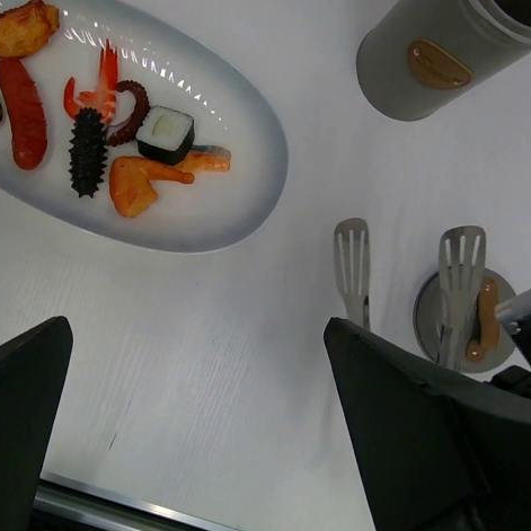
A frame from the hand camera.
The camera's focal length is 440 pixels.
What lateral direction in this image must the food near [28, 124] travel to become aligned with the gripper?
right
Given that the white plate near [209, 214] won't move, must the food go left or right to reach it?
right
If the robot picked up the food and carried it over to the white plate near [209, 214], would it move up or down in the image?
down
